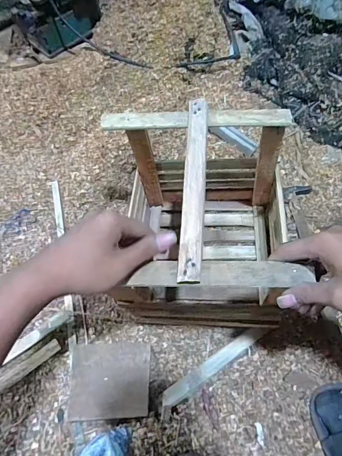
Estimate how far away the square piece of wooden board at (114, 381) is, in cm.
52.3
